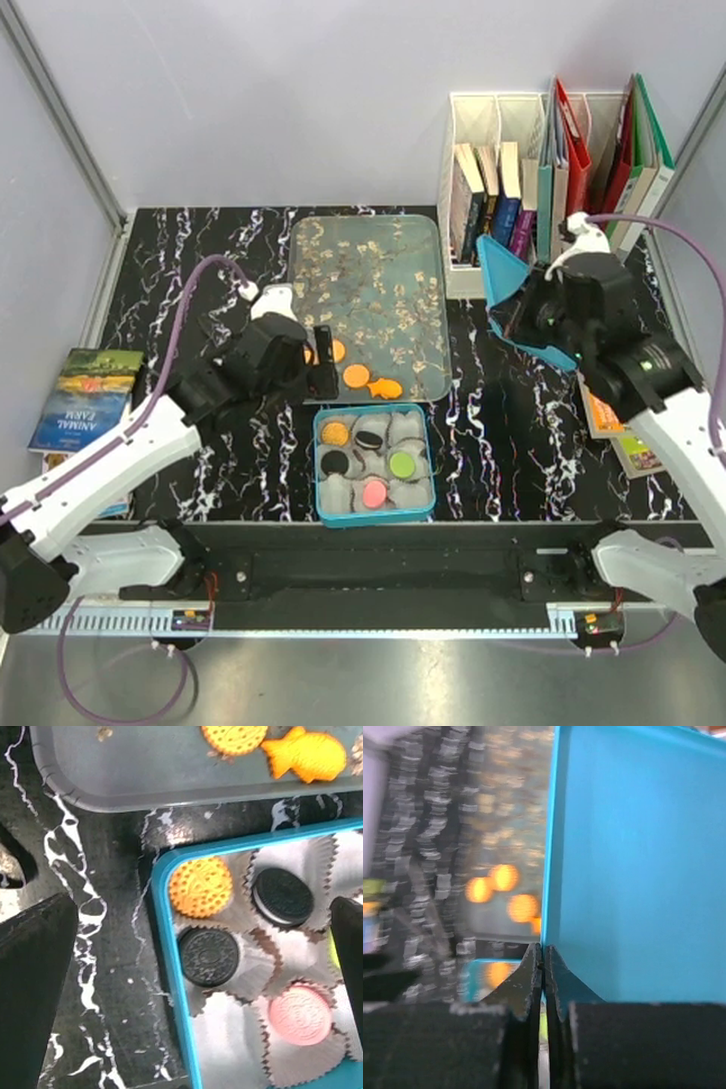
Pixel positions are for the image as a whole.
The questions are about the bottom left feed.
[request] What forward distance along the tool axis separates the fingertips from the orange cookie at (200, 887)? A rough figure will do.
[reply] 98 mm.
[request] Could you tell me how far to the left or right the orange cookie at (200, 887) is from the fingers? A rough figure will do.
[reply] Left 7 mm.
